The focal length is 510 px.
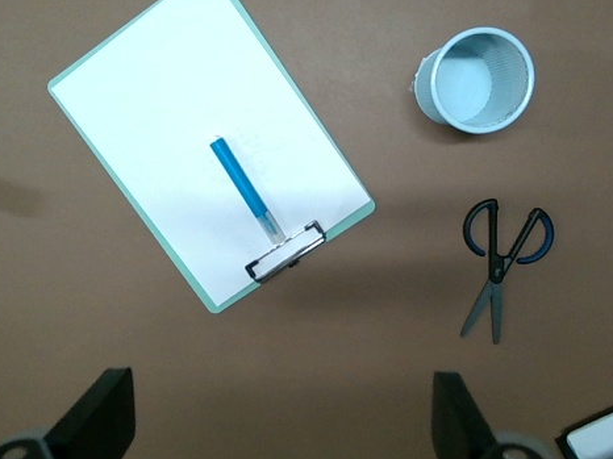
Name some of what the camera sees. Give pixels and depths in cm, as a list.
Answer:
- blue marker (244, 188): 53.6 cm

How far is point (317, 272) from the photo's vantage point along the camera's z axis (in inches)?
22.41

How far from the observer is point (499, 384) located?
58.6 centimetres

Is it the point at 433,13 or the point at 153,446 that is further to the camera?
the point at 153,446

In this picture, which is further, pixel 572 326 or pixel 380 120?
pixel 572 326

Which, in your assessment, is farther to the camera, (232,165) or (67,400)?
(67,400)

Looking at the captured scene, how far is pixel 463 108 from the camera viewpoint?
0.516 metres

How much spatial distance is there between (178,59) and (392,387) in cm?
43.3

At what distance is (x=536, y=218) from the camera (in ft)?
1.780

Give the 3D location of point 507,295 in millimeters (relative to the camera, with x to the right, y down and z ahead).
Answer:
(223, 73, 564)

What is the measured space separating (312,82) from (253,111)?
6.9cm

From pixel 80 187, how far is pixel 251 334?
250 mm

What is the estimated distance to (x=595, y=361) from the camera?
1.883ft

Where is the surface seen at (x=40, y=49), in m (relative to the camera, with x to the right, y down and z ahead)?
(-0.282, -0.191, 0.533)

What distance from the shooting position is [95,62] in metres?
0.532

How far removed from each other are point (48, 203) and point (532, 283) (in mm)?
543

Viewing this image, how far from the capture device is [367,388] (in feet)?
1.951

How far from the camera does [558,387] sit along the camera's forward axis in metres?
0.582
